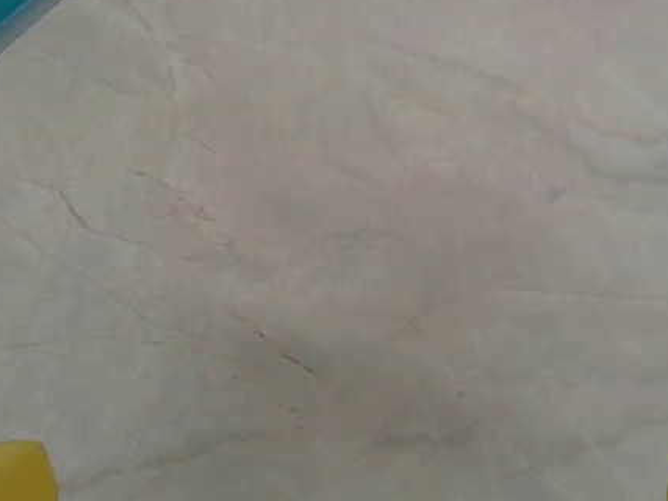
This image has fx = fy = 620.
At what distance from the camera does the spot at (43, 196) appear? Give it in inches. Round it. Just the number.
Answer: 10
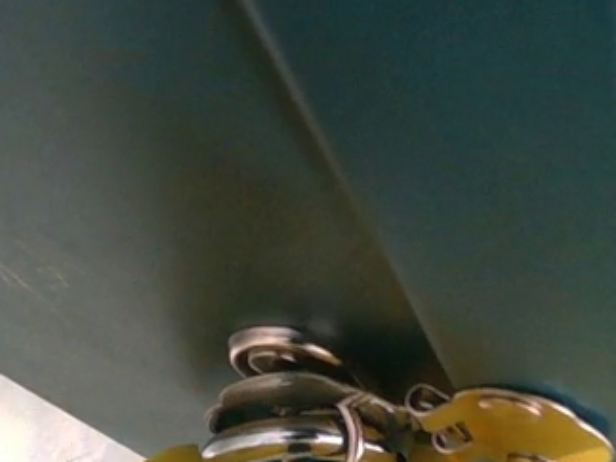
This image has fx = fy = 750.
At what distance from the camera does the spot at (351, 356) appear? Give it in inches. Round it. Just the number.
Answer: 3
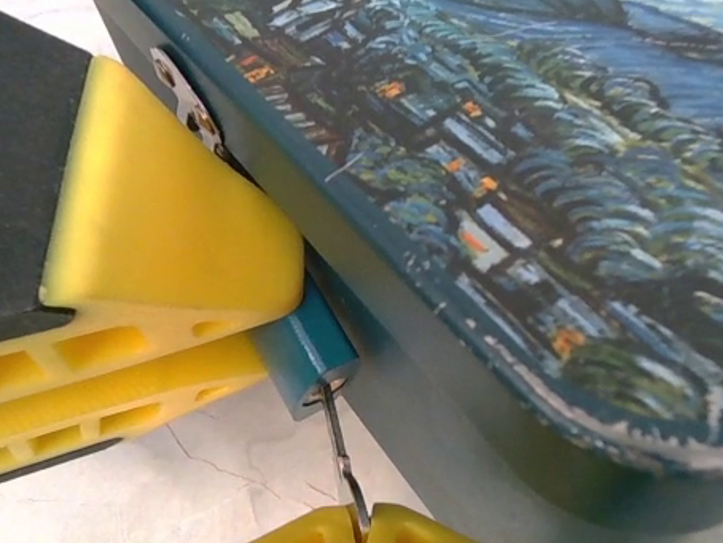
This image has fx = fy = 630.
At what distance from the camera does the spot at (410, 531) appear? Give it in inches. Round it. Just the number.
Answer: 3
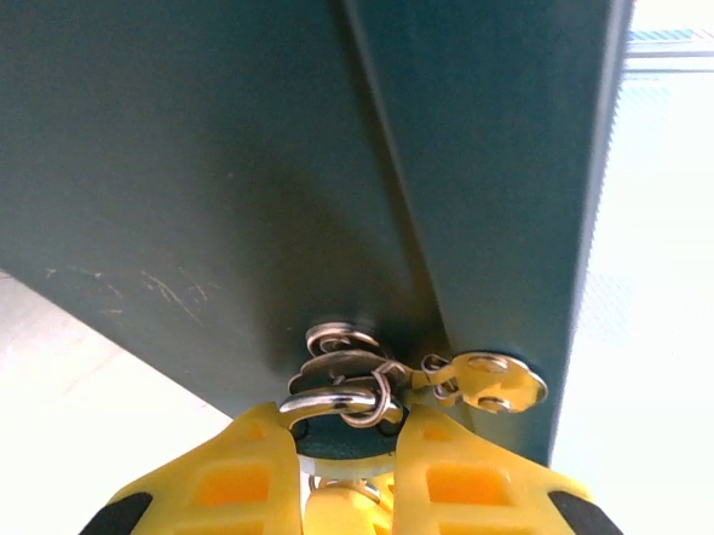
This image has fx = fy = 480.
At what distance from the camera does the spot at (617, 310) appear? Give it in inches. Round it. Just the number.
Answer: 24
